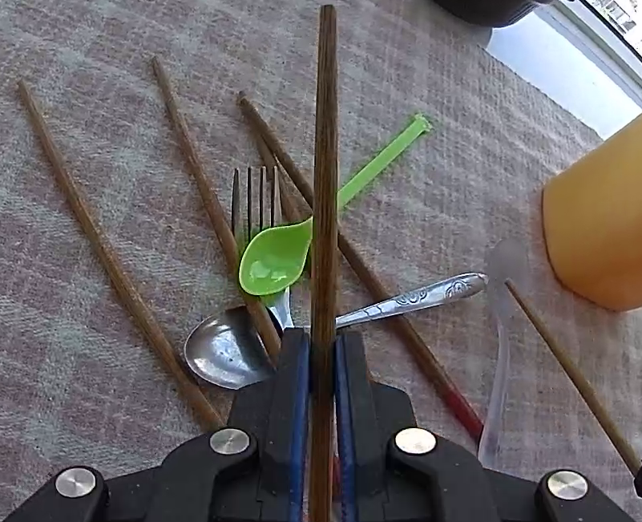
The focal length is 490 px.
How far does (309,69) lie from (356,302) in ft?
0.442

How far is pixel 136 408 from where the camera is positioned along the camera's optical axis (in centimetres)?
16.7

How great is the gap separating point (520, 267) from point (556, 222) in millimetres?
49

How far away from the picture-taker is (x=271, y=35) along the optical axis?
0.260 metres

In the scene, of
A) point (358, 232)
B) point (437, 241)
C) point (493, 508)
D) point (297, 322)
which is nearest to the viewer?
point (493, 508)

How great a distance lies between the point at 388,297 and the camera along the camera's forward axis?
0.768 ft

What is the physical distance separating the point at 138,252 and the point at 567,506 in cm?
17.1

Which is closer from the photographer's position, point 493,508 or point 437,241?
point 493,508

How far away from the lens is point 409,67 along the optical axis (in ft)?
1.024

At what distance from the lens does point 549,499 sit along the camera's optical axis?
66 millimetres

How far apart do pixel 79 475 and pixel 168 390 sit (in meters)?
0.109

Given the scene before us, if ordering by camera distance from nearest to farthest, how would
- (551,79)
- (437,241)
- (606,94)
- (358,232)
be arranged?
(358,232), (437,241), (551,79), (606,94)

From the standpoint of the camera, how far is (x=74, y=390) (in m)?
0.158

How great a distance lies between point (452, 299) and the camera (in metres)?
0.257

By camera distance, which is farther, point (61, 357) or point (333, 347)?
point (61, 357)

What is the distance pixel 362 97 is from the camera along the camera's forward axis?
0.279 m

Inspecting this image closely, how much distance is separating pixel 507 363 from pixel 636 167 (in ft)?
0.469

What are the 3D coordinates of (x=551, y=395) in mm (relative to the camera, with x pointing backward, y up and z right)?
(-276, -86, 142)

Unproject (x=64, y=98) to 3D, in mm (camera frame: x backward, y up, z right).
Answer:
(-188, 70, -114)

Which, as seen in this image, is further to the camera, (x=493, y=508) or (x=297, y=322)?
(x=297, y=322)

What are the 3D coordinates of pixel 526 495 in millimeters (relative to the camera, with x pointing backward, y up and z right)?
(-72, -40, 35)

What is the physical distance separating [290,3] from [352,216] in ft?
0.475

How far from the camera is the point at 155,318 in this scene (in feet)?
0.598
